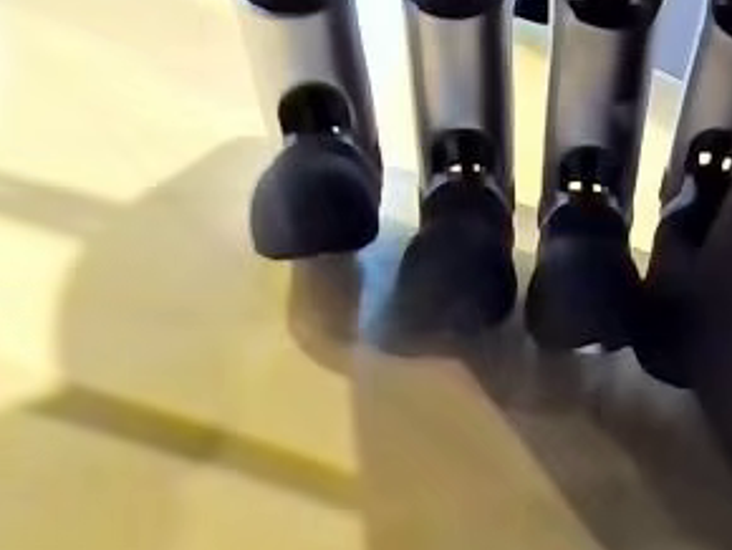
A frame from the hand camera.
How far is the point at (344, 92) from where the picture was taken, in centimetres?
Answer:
12.4
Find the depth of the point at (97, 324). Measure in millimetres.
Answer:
82
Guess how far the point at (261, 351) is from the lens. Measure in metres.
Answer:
0.085
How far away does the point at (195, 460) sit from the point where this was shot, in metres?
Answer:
0.067
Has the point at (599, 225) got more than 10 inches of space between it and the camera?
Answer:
nope
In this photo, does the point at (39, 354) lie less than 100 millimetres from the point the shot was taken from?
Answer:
yep
